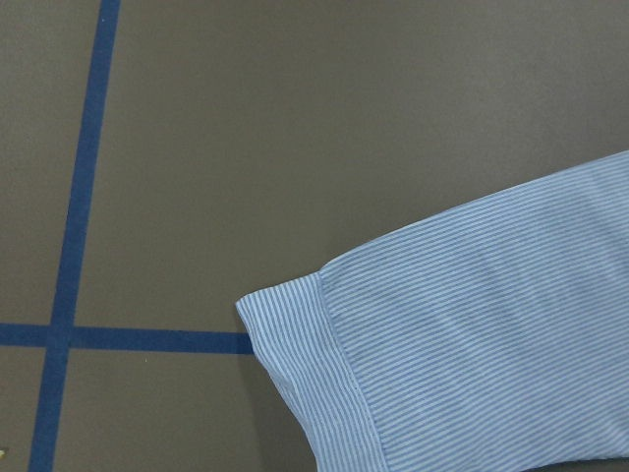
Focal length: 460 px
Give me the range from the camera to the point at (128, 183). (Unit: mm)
Looks like 226 mm.
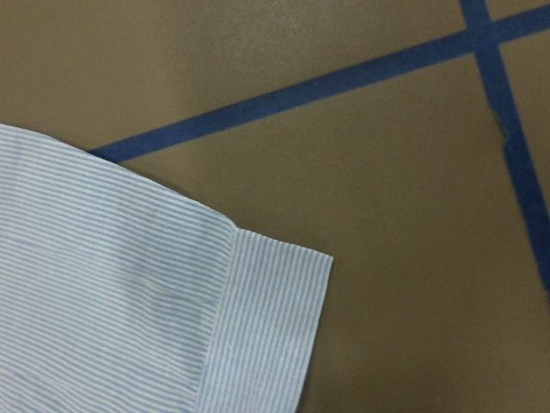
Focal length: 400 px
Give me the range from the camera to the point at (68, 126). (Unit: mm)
Looks like 195 mm.
